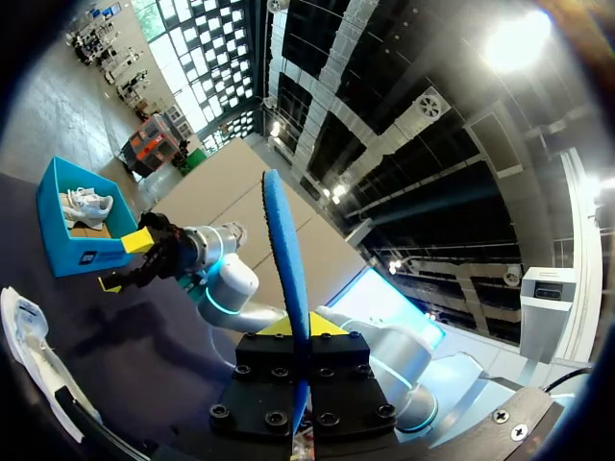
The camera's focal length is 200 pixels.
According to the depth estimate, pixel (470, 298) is 480 centimetres from the camera.
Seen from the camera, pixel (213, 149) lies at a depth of 700 centimetres.
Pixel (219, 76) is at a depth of 506 centimetres.
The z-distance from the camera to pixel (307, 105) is 547 centimetres.
